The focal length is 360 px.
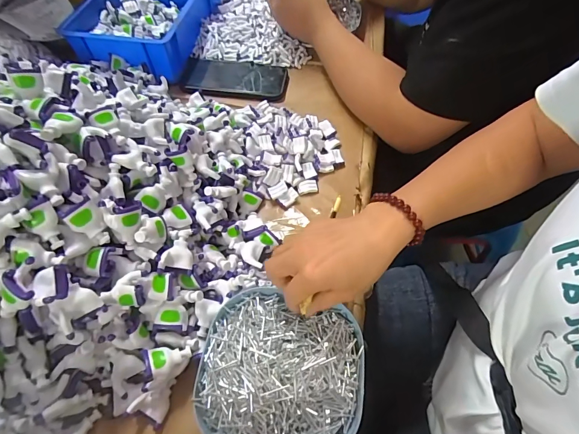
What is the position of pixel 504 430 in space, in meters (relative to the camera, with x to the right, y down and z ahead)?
(0.176, 0.174, 0.288)

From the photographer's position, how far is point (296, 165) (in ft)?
1.529

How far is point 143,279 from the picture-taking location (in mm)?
322

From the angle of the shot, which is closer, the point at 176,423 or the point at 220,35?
the point at 176,423

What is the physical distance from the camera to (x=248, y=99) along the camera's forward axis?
566 millimetres

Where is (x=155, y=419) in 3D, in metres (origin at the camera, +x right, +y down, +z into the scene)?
(-0.118, 0.179, 0.319)

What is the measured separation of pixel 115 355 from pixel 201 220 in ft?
0.475

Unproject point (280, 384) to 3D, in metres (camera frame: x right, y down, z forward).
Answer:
(-0.007, 0.137, 0.292)

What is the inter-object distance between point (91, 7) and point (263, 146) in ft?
1.463

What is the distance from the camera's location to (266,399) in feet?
0.950

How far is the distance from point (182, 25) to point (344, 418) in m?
0.628

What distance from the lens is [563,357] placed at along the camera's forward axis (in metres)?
0.199

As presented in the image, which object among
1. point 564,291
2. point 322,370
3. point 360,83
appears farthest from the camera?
point 360,83

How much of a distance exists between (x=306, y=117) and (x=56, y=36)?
42.9 centimetres

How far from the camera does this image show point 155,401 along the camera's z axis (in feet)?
1.045

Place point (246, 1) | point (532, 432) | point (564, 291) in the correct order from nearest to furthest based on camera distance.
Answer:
point (564, 291) → point (532, 432) → point (246, 1)

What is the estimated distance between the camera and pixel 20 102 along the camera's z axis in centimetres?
35.2

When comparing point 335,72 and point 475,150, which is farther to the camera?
point 335,72

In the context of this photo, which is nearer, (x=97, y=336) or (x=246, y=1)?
(x=97, y=336)

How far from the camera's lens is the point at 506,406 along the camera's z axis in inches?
11.20

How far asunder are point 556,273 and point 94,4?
78.2 centimetres

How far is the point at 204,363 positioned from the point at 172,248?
4.34 inches

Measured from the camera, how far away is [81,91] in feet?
1.298
